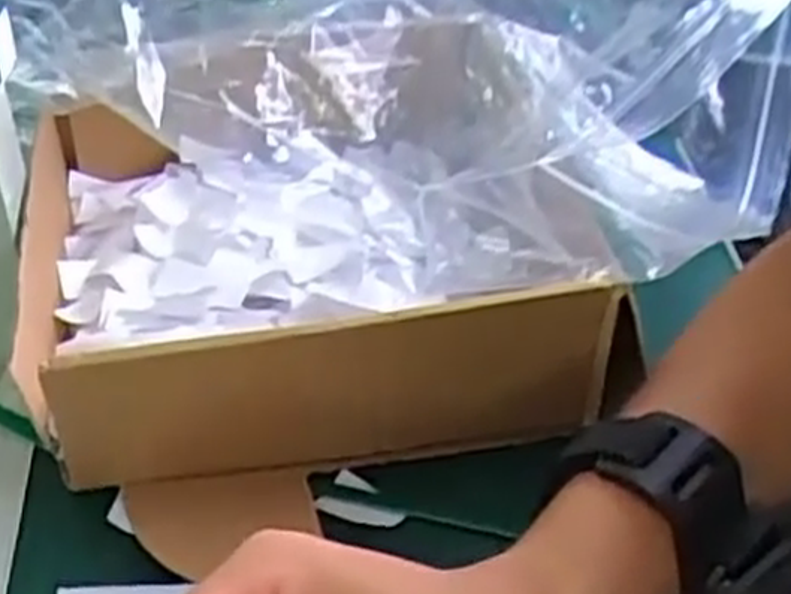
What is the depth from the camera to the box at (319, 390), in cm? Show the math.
Opposite edges: (26, 204), (601, 407)
Physical size parallel to the image plane ≈ 24.9 cm
Apparent size = sqrt((601 - 26)^2 + (407 - 204)^2) = 610 px
Focal length ≈ 1140 px
Distance from the camera = focal length * physical size / apparent size = 1140 * 24.9 / 610 = 46.5 cm
